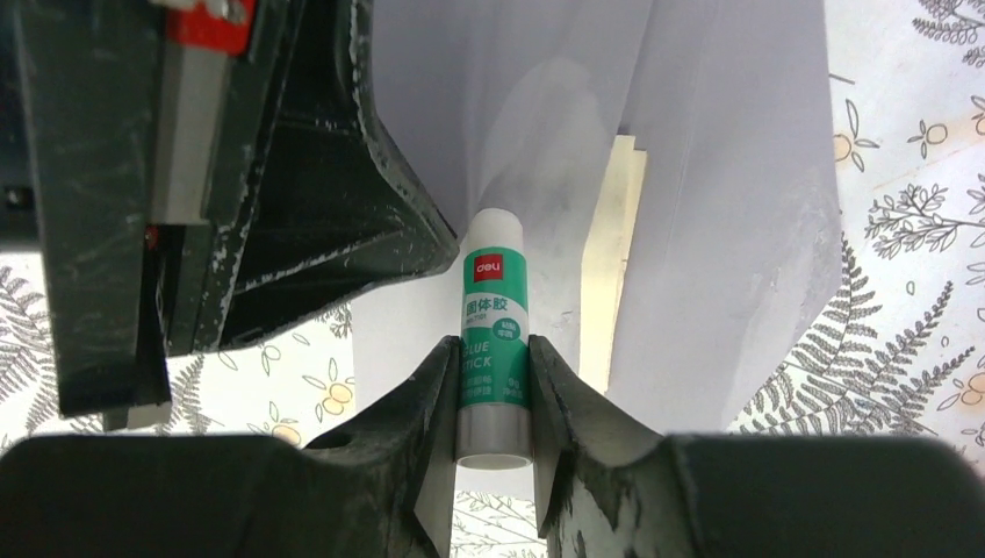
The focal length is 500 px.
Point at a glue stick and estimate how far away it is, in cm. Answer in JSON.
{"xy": [494, 395], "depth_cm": 12.4}
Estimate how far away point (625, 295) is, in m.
0.18
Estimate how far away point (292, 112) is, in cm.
8.4
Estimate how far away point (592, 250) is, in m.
0.17
